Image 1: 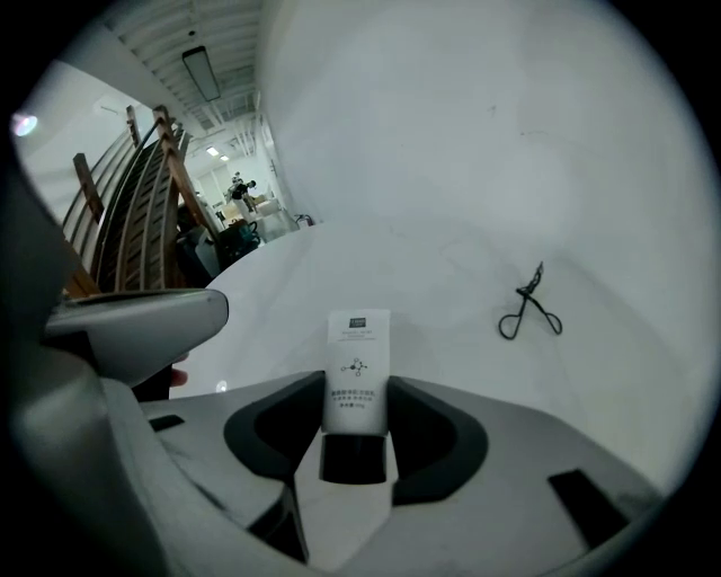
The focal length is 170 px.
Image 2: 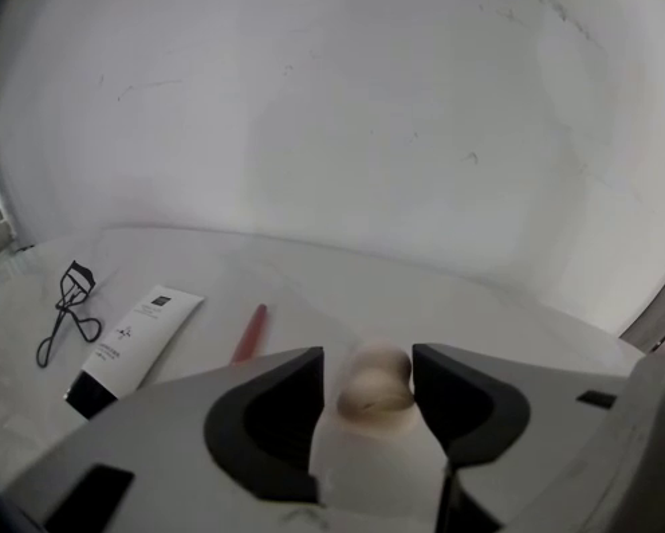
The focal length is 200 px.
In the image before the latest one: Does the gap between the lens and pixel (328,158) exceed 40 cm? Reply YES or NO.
YES

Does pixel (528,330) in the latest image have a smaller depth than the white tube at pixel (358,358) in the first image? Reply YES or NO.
NO

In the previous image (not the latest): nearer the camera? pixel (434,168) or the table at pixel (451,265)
table at pixel (451,265)

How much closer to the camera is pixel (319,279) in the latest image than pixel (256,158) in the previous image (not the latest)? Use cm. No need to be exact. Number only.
232

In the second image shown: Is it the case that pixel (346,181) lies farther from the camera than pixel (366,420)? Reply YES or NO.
YES

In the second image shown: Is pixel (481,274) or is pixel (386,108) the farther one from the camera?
pixel (481,274)

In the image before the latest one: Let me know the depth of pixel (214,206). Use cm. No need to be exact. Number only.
254

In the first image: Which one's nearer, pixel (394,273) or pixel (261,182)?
pixel (394,273)

